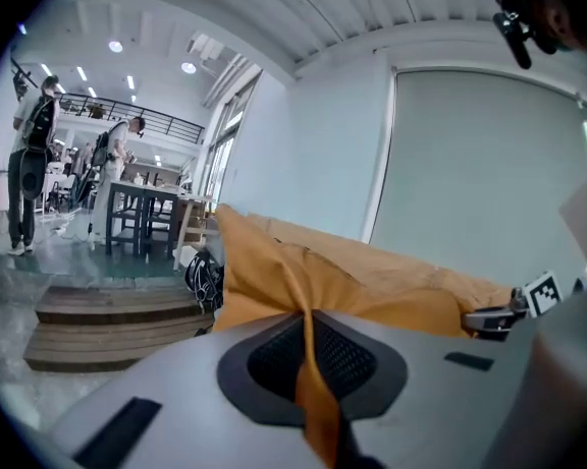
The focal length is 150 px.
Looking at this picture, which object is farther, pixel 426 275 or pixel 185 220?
pixel 185 220

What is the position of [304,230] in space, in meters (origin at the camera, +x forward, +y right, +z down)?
(1.086, 0.076, -0.029)

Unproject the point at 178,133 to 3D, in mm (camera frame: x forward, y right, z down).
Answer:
(4110, -4028, -3455)

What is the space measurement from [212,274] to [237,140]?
7.077ft

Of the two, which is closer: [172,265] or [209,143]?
[172,265]

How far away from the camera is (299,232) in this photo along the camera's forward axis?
111.5 cm

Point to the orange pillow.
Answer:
(313,380)

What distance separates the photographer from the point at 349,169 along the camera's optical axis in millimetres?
923

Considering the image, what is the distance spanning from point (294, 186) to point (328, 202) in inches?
15.59

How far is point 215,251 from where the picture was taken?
6.236ft

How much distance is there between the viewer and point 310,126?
1193 millimetres

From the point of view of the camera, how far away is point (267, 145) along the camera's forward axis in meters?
1.63

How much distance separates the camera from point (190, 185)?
447.8 centimetres

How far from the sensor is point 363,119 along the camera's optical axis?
2.793 feet

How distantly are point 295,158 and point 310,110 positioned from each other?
0.52 metres

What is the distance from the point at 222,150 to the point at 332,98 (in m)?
3.74

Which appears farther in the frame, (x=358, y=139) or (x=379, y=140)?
(x=358, y=139)

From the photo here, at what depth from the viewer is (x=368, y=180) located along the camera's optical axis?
0.83m
